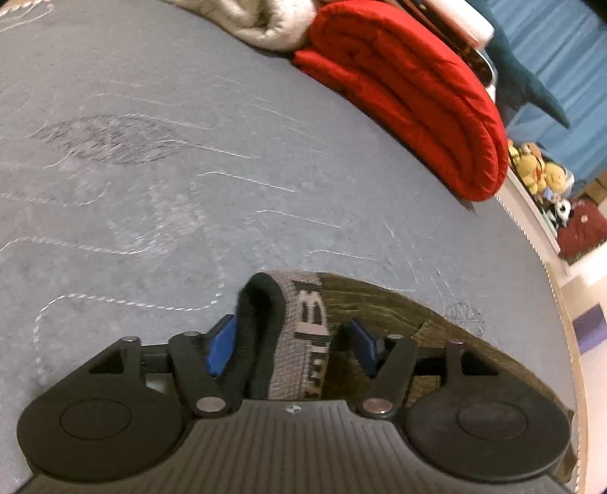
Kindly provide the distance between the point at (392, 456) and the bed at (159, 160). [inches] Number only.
9.4
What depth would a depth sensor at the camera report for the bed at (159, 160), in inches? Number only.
8.1
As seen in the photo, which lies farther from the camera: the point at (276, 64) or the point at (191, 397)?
point at (276, 64)
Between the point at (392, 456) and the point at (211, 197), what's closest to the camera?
point at (392, 456)
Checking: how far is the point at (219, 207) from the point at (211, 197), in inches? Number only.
0.4
